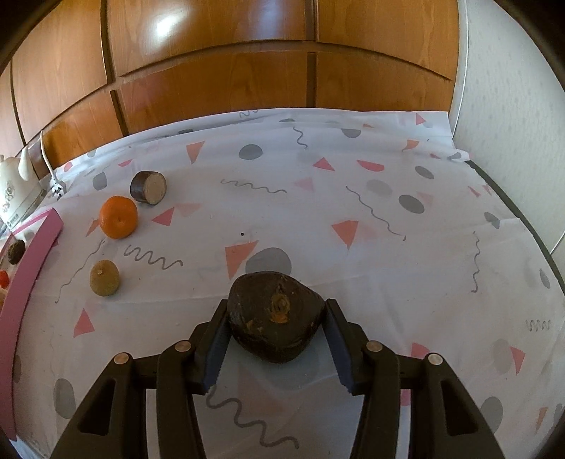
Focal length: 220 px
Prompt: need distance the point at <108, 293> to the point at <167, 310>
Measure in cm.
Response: 5.4cm

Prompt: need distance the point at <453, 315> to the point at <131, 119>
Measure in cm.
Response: 55.6cm

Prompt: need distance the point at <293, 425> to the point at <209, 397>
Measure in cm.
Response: 4.5cm

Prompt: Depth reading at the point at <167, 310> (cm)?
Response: 12.3cm

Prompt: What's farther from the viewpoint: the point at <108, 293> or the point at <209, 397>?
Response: the point at <108, 293>

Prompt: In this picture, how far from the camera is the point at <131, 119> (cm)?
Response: 30.9cm

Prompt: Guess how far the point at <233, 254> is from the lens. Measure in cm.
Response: 15.4cm

